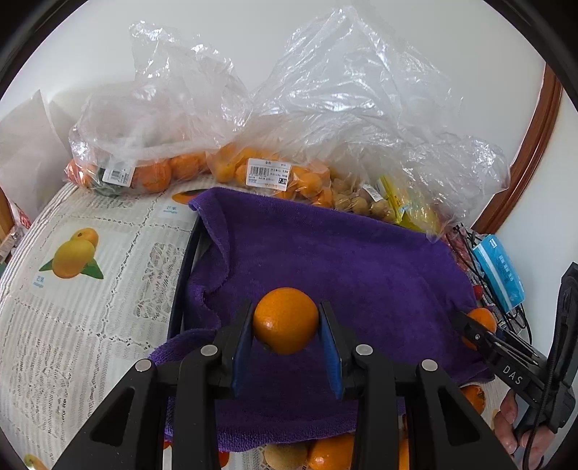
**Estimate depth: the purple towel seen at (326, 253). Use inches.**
It's roughly 9.3 inches from the lens.

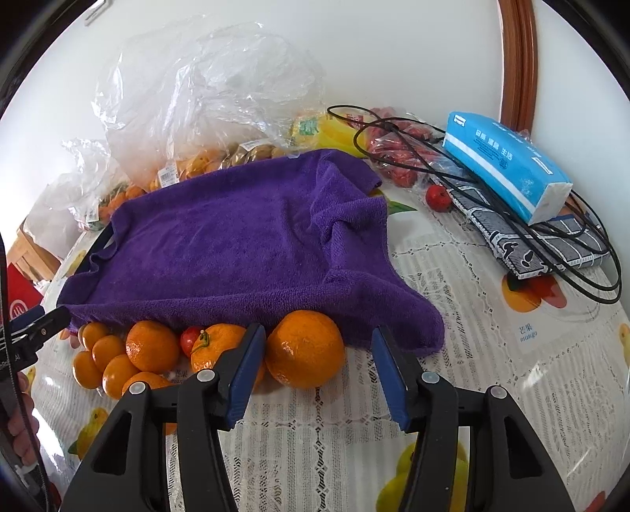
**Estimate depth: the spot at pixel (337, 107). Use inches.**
It's roughly 13.8 inches from the lens.

